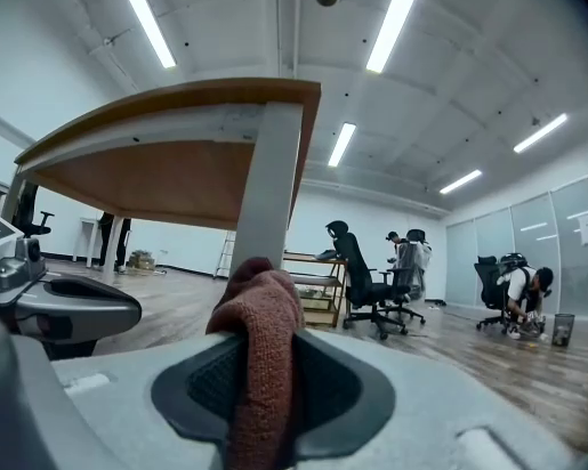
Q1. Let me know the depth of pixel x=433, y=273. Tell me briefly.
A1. I'd say 4.32 metres.

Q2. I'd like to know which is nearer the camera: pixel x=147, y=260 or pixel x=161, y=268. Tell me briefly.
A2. Pixel x=147, y=260 is closest.

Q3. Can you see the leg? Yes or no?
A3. yes

